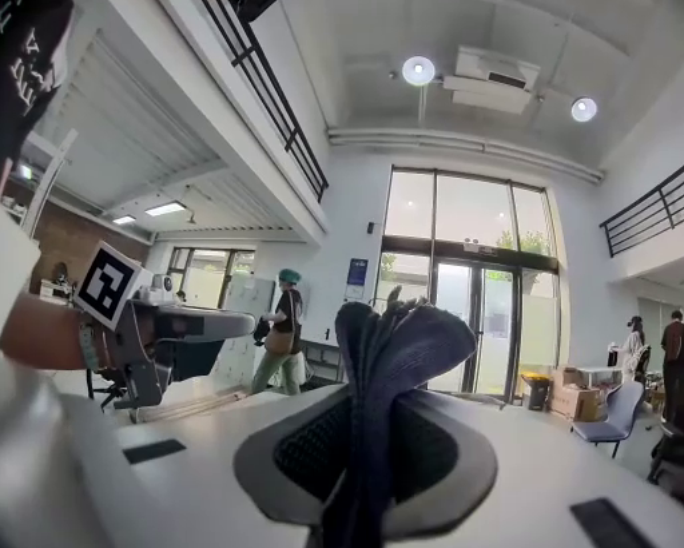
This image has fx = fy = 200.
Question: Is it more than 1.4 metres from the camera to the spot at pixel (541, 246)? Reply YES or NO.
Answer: YES

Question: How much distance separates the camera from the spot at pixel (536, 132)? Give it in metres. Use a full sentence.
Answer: In this image, the depth of the spot at pixel (536, 132) is roughly 2.67 metres.

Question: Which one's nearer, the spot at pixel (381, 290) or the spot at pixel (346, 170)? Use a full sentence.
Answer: Checking the spot at pixel (381, 290) against the spot at pixel (346, 170), the one with less depth is the spot at pixel (381, 290).

